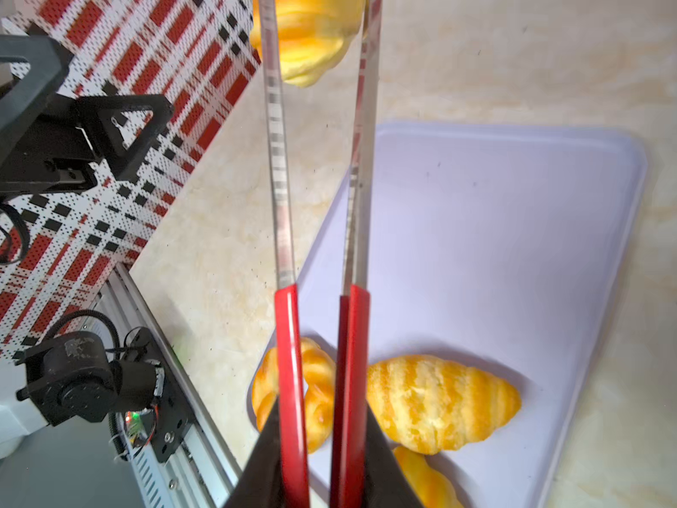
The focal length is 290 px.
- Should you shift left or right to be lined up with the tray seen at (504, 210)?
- right
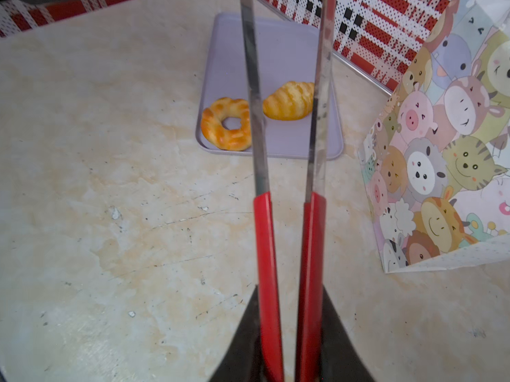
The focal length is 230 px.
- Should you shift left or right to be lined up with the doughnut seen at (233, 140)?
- left
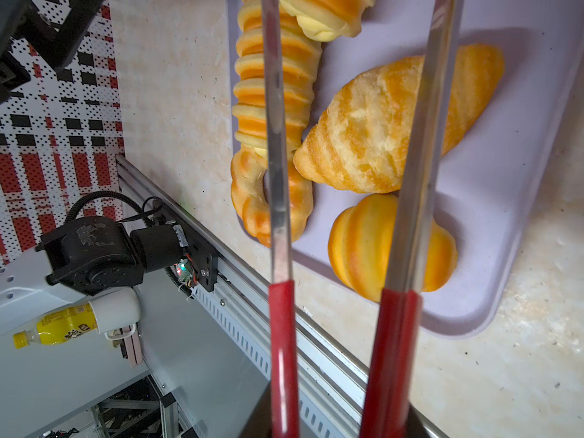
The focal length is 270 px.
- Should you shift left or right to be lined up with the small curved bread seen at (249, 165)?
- left
